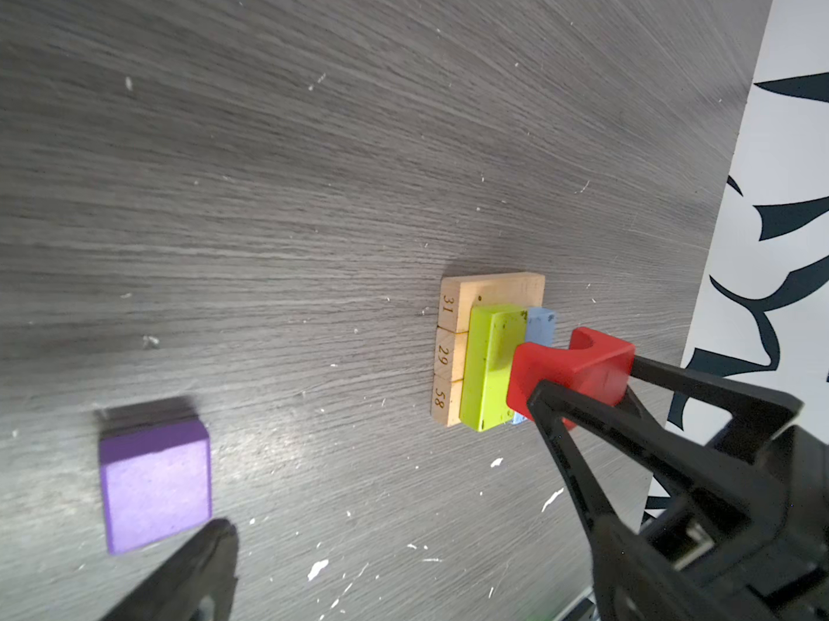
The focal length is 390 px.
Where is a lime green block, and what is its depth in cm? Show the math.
Pixel: (498, 323)
Opposite edges: (486, 429), (500, 305)
Span in the image = √((500 - 486)² + (429 - 305)²) = 125 px
True span ≈ 6.1 cm
Distance = focal length × true span / span in the image = 390 × 6.1 / 125 = 19.0 cm
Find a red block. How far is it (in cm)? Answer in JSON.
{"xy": [592, 367], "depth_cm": 16.2}
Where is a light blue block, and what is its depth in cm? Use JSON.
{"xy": [541, 318], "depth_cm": 21.7}
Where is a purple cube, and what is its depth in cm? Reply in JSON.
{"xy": [156, 474], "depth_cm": 12.0}
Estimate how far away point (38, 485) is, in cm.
11.5
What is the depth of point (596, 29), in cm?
24.1
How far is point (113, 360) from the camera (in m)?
0.12
